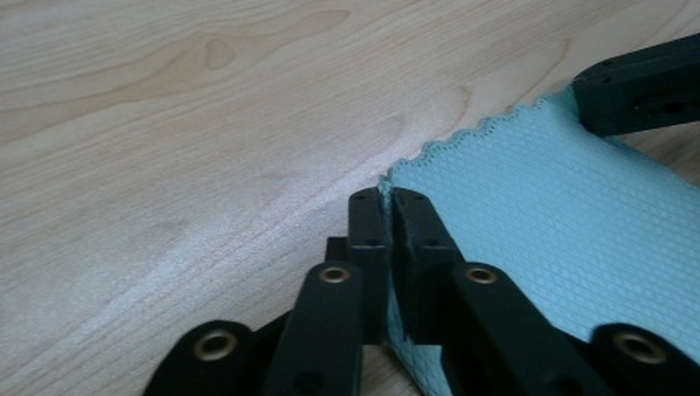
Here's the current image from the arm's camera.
Question: Seen from the camera, which is farther off, point 562,20 or the cloth seen at 563,216?
Answer: Point 562,20 sits farther back.

Question: For this image, determine the depth of point 271,246.
Answer: The depth is 10.9 cm.

Question: At what distance from the camera does point 430,251 appear?
Answer: Point 430,251 sits about 7.4 cm away.

Question: At what distance from the camera does point 494,160 appear?
Answer: Its depth is about 11.5 cm.

Question: Say the depth of point 213,179.
Answer: Maybe 11.5 cm.

Question: How far away does point 10,182 sit from the point where this was shot?
Answer: Its depth is about 10.7 cm.

Question: From this vantage point, how far off is point 18,208?
Answer: 10.4 cm or so.

